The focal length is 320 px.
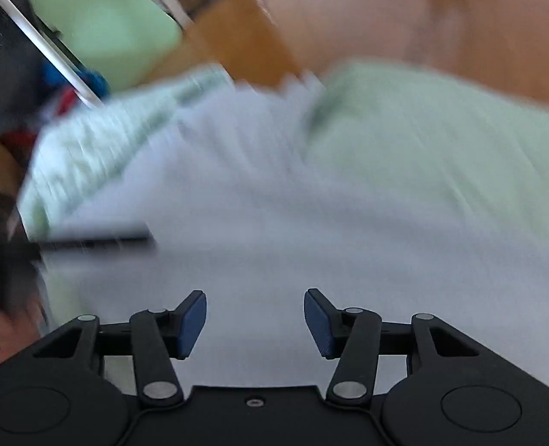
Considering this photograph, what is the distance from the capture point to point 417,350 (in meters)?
0.072

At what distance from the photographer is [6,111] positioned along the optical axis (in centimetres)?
54.0

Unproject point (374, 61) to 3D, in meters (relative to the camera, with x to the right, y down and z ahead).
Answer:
(0.154, -0.243, 0.423)

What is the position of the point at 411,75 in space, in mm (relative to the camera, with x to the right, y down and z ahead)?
(161, -170, 318)

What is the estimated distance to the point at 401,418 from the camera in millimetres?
47

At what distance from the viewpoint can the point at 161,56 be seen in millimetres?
862

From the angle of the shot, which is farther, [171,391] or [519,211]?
[519,211]

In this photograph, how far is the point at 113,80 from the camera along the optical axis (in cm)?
78.6

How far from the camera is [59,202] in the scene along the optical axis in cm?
40.8

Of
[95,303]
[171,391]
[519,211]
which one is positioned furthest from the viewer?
[95,303]

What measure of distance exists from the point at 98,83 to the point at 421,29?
2.408 ft

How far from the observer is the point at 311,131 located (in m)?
0.328

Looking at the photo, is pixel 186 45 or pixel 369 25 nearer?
pixel 369 25

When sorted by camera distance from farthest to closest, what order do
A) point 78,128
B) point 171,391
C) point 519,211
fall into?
point 78,128 > point 519,211 > point 171,391

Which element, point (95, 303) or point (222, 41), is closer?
point (95, 303)

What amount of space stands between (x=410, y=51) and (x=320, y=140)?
25.5cm

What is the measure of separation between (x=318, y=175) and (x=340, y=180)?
21 millimetres

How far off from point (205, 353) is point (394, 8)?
66.7cm

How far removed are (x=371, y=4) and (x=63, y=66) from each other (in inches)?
27.52

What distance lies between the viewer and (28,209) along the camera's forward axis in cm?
40.7

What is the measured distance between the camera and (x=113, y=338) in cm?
7.9

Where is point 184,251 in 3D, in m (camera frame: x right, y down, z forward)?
(-0.086, 0.028, 0.298)

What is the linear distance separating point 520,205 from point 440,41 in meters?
0.330
